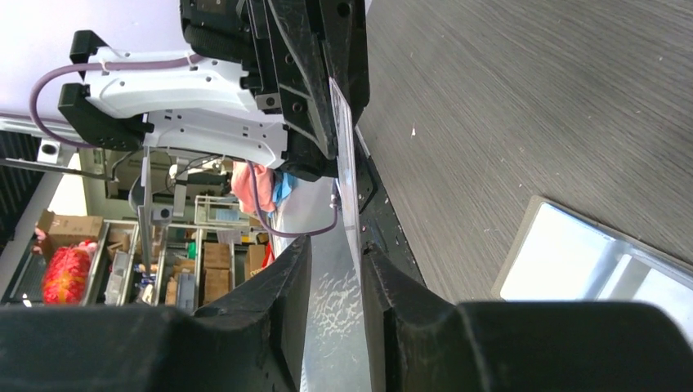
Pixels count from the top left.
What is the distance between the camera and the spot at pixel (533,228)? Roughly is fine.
approximately 12 in
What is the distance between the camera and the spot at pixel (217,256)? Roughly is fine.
approximately 168 in
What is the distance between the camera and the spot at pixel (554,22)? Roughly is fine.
approximately 12 in
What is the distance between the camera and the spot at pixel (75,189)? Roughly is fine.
approximately 161 in
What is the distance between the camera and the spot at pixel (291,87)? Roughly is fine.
approximately 9 in
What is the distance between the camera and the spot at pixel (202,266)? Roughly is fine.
approximately 163 in
